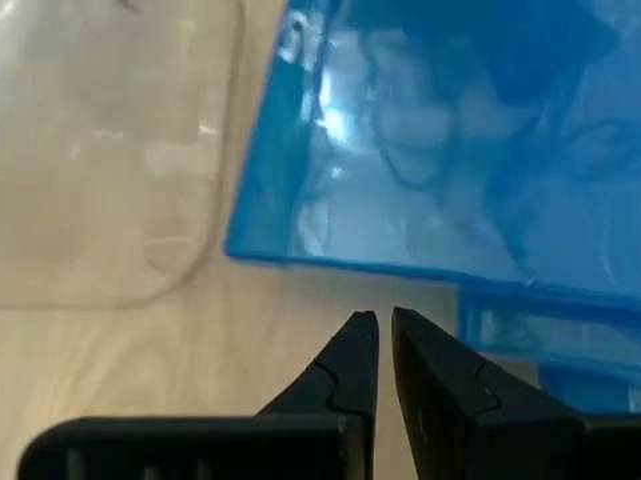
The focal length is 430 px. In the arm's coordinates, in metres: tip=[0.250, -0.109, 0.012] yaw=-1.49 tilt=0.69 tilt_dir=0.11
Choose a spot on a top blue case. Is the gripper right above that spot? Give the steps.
Top blue case: pixel (512, 147)
Where the gripper would land: (377, 330)
Error right in the image ~ 0.044 m
Error up in the image ~ 0.058 m
Image right, in the arm's axes = (cos(yaw), sin(yaw)) = (cos(-1.49), sin(-1.49)) = (0.081, -0.997)
Image up, in the arm's axes = (-sin(yaw), cos(yaw)) = (0.997, 0.081)
Move = error right * image right + error up * image up = 0.044 * (0.081, -0.997) + 0.058 * (0.997, 0.081) = (0.061, -0.039) m
New position = tip + move = (0.250, -0.109) + (0.061, -0.039) = (0.311, -0.148) m
Distance to move = sqrt(0.061**2 + (-0.039)**2) = 0.072 m
Lined up (within 0.02 m)? 0.072 >= 0.02, so no
